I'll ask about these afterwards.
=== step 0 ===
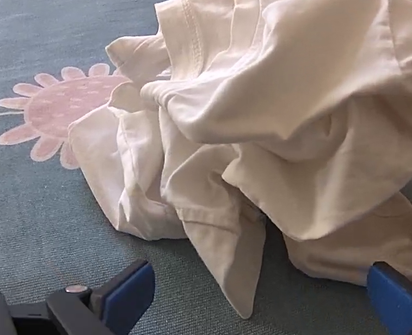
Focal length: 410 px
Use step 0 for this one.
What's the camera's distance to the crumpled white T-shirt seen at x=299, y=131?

6.4 inches

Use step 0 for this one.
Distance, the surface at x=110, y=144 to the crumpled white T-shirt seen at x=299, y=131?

5.1 inches

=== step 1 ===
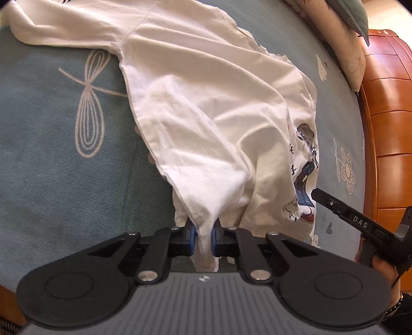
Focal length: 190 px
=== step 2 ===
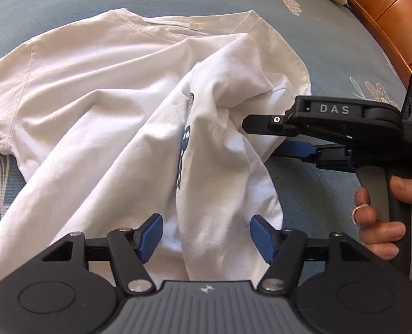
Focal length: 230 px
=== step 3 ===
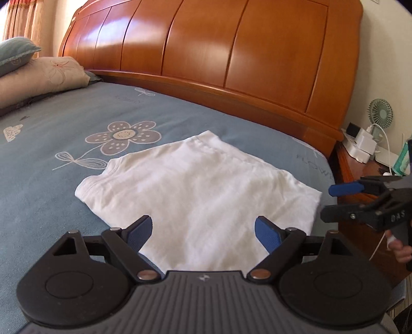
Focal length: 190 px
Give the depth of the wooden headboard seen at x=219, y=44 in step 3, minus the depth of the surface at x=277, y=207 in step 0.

13.1 inches

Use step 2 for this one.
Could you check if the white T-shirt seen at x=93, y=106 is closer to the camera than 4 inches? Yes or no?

no

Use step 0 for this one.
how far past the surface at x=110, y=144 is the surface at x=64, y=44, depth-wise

5.7 inches

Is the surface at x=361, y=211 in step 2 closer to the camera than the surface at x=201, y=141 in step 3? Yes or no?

yes

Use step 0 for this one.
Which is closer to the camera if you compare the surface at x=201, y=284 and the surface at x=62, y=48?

the surface at x=201, y=284

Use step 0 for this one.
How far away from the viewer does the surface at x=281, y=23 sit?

6.3 inches

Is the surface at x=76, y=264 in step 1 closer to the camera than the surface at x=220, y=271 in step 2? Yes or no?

yes

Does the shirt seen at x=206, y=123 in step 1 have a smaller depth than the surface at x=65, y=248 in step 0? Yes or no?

yes

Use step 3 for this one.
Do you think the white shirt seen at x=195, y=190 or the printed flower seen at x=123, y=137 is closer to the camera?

the white shirt

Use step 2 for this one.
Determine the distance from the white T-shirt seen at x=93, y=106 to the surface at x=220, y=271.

7.3 inches

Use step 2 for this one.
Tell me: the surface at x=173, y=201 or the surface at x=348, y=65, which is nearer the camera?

the surface at x=173, y=201

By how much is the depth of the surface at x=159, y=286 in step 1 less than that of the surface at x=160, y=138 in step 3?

12.7 inches

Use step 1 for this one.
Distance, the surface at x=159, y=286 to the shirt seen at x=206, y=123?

6.1 inches

